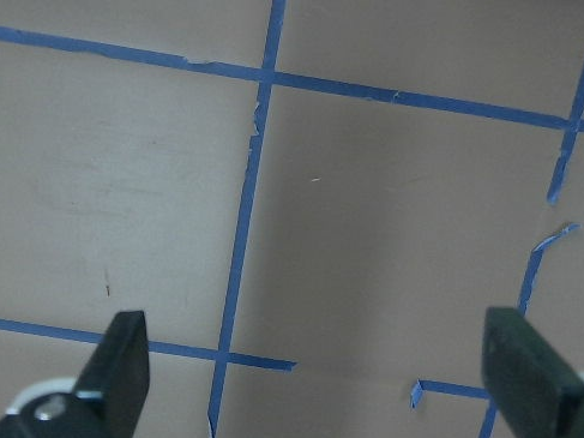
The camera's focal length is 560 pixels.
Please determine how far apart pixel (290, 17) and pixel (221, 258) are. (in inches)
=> 7.7
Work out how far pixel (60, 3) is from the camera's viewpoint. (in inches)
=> 15.7
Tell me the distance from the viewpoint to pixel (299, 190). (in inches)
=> 17.5
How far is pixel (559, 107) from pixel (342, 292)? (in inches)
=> 8.7
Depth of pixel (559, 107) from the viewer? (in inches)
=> 17.0
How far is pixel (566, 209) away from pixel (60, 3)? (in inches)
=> 16.5
